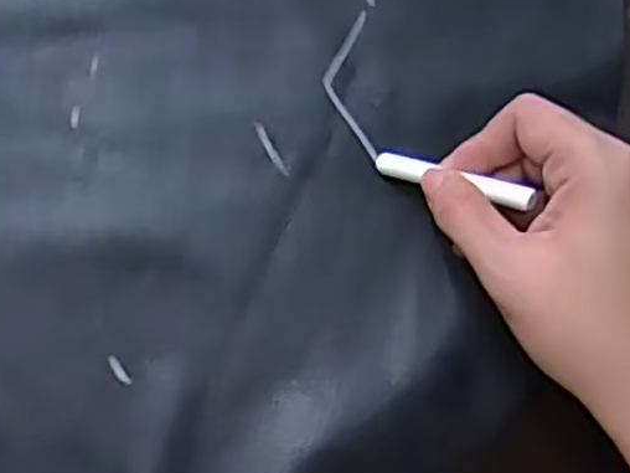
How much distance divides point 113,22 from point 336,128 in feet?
0.371

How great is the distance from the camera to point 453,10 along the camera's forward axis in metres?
0.392

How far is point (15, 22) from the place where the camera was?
388 mm

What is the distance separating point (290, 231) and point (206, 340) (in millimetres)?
59

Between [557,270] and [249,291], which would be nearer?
[557,270]

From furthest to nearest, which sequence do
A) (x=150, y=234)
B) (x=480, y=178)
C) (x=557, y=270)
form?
(x=150, y=234) → (x=480, y=178) → (x=557, y=270)

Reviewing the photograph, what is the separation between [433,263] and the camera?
366 millimetres

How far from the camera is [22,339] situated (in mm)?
358

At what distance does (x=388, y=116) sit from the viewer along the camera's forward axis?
1.245 feet

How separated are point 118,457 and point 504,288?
0.553 ft

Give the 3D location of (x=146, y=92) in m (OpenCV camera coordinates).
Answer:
(-0.075, -0.064, 0.383)

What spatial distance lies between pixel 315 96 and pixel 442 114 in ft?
0.185

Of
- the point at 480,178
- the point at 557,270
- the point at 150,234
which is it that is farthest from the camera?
the point at 150,234

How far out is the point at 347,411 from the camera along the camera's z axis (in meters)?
0.353

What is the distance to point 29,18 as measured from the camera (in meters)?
0.389

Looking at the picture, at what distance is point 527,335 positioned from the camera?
307 mm

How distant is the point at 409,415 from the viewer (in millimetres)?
353

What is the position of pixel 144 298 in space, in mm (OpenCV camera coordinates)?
(-73, 26, 366)

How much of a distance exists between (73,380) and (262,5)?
18.5cm

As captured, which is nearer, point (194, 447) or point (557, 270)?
point (557, 270)

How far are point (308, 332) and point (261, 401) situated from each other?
35 millimetres

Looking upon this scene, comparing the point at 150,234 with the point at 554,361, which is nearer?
the point at 554,361

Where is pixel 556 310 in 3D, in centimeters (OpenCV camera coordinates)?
(8.3, 2.6, 29.9)
